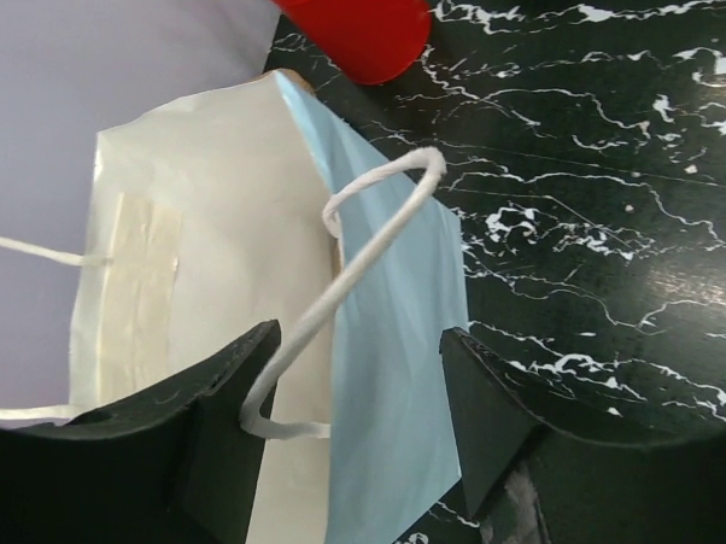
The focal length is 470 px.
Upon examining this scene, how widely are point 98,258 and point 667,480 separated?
0.809 feet

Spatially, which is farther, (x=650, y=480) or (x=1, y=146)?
(x=1, y=146)

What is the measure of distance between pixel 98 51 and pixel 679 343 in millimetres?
515

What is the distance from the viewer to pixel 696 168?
0.344 m

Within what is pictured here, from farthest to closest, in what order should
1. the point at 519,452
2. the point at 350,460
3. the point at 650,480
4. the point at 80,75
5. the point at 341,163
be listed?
1. the point at 80,75
2. the point at 341,163
3. the point at 350,460
4. the point at 519,452
5. the point at 650,480

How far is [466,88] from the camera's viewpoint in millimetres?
435

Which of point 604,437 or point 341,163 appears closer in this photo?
point 604,437

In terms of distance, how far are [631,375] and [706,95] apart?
0.710ft

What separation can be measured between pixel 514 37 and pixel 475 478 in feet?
1.385

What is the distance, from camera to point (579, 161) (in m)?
0.382

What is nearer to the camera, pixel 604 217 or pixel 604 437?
pixel 604 437

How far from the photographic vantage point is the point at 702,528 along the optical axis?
4.1 centimetres

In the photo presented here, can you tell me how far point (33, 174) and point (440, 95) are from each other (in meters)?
0.357

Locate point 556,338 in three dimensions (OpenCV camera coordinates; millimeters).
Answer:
(155, 53, 373)

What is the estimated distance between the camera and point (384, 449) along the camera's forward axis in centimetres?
20.2

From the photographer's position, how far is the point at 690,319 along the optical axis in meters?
0.333

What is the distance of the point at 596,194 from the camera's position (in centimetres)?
37.3

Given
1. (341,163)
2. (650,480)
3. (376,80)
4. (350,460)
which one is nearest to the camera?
(650,480)

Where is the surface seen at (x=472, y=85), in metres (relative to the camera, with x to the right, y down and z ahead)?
(0.101, -0.172, 0.432)

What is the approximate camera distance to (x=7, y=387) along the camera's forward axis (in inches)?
15.84

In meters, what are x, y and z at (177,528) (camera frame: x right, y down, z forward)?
(-0.028, 0.039, 0.071)

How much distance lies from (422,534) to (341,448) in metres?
0.292

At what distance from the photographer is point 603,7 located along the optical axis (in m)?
0.388
